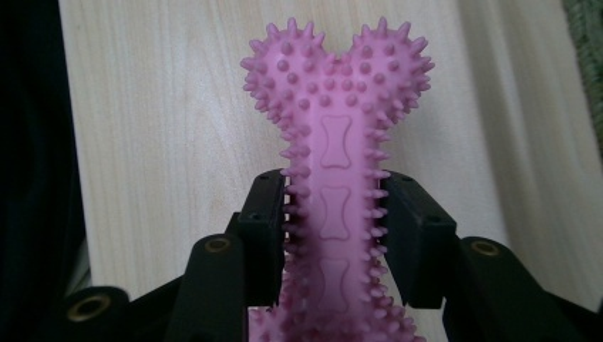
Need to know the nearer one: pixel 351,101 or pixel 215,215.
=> pixel 351,101
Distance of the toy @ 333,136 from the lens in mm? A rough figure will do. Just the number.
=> 76
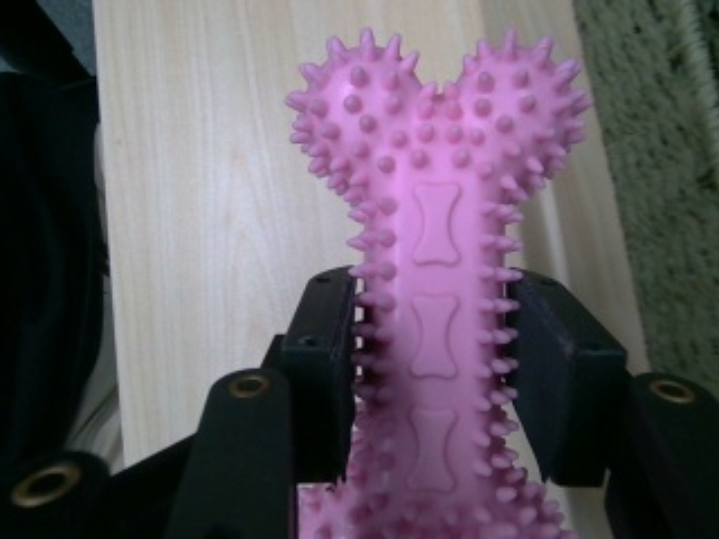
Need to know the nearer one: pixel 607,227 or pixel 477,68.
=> pixel 477,68
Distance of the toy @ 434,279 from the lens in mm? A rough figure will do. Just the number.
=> 77
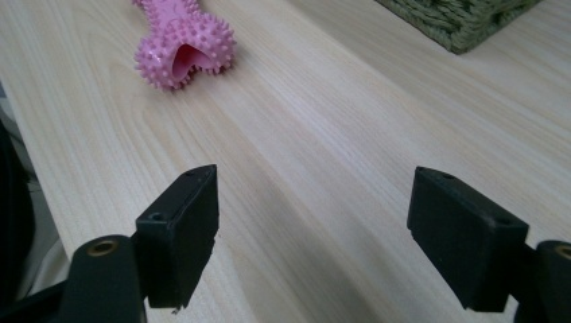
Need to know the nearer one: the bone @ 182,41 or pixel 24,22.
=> bone @ 182,41
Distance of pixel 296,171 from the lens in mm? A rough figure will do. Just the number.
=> 150
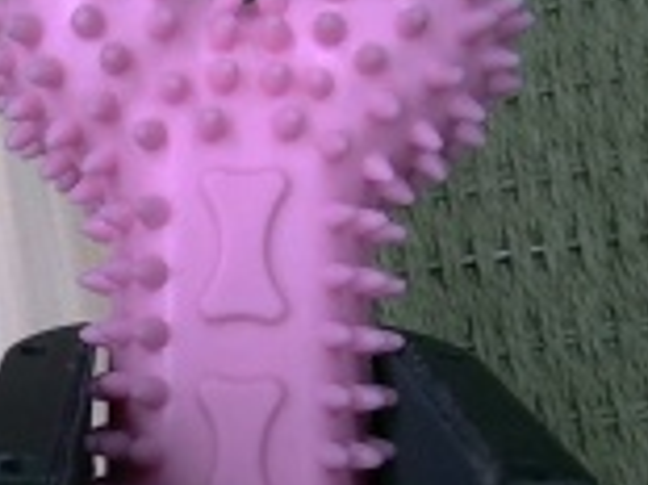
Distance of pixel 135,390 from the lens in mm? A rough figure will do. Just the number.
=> 75
